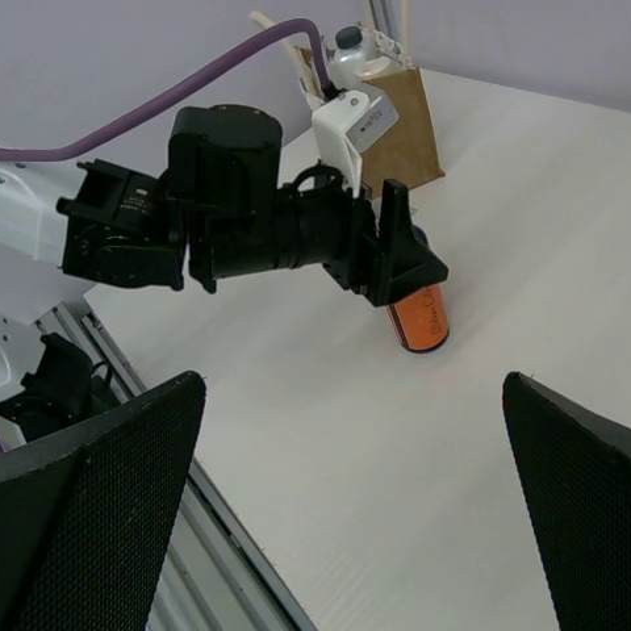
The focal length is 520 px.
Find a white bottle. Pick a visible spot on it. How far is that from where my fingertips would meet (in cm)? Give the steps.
Where the fingertips would meet: pixel (354, 378), depth ≈ 14.9 cm
White bottle: pixel (354, 51), depth ≈ 67.1 cm
Ahead = object depth - fingertip depth = 67.1 - 14.9 = 52.2 cm
Right of the fingertips ≈ -0.4 cm
Down from the fingertips ≈ -36.9 cm
Straight-line distance = sqrt(ahead^2 + right^2 + down^2) = sqrt(52.2^2 + (-0.4)^2 + (-36.9)^2) = 63.9 cm
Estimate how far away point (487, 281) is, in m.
0.572
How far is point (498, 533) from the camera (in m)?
0.407
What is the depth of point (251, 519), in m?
0.476
